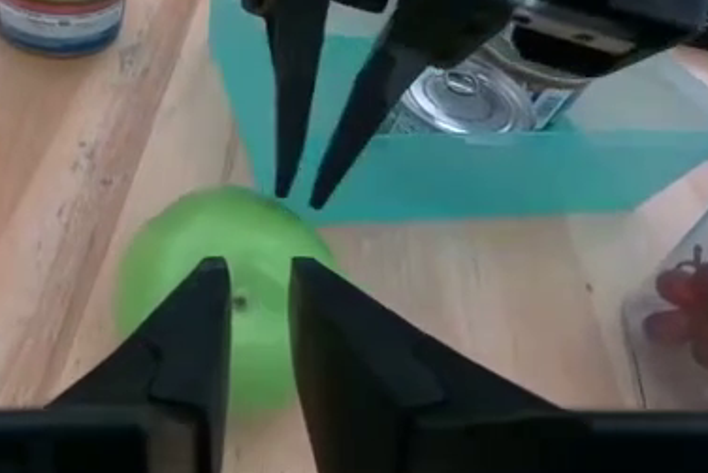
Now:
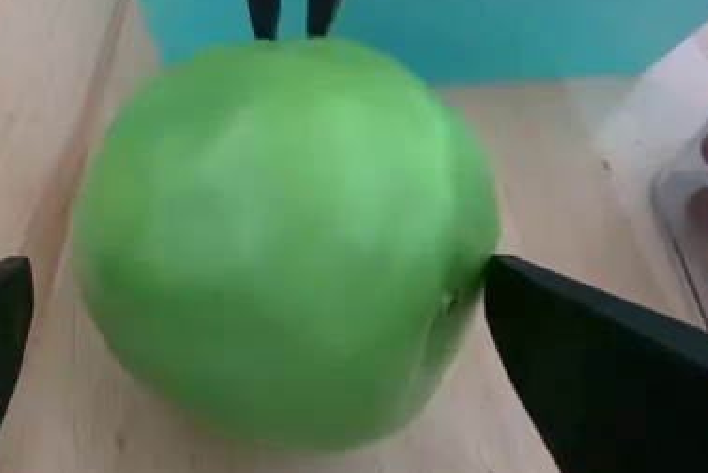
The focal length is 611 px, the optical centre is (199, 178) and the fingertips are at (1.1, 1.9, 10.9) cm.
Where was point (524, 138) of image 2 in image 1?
[525, 263]
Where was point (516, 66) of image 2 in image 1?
[523, 206]
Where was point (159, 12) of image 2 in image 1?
[260, 163]
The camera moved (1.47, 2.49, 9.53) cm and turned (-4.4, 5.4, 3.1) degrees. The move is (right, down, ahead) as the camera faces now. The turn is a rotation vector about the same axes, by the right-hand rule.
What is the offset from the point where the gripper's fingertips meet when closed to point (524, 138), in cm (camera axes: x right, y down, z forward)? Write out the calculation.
Match in image 1: (525, 263)
Lens distortion: small
Without the rotation = (525, 263) rotated by (4.4, -5.4, -3.1) degrees = (455, 198)
Parallax in x = 455 - 524 = -69 px
Pixels from centre = 455 - 199 = 256 px
Depth = (focal length × move right - pixels from centre × move ahead) / parallax = (611 × 1.47 - 256 × 9.53) / (-69) = (898.17 - 2439.68) / (-69) = -1541.51 / (-69) = 22.3 cm
Right of the camera = (x - centre x) × depth / focal length = (524 - 199) × 22.3 / 611 = 11.9 cm
Down from the camera = (y - centre y) × depth / focal length = (138 - 178) × 22.3 / 611 = -1.5 cm
Offset = (right, down, depth) - fingertips = (11.9, -1.5, 22.3) - (1.1, 1.9, 10.9) = (10.8, -3.4, 11.4) cm
Between the fingers? no
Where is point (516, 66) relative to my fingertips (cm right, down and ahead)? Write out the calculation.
Match in image 1: (523, 206)
Lens distortion: small
Without the rotation = (523, 206) rotated by (4.4, -5.4, -3.1) degrees = (452, 144)
Parallax in y = 144 - 66 = 78 px
Pixels from centre = 144 - 178 = -34 px
Depth = (focal length × move down - pixels from centre × move ahead) / parallax = (611 × 2.49 - (-34) × 9.53) / 78 = (1521.39 - (-324.02)) / 78 = 1845.41 / 78 = 23.7 cm
Right of the camera ≈ 12.5 cm
Down from the camera ≈ -4.4 cm
Offset = (right, down, depth) - fingertips = (12.5, -4.4, 23.7) - (1.1, 1.9, 10.9) = (11.4, -6.3, 12.8) cm
Between the fingers? no
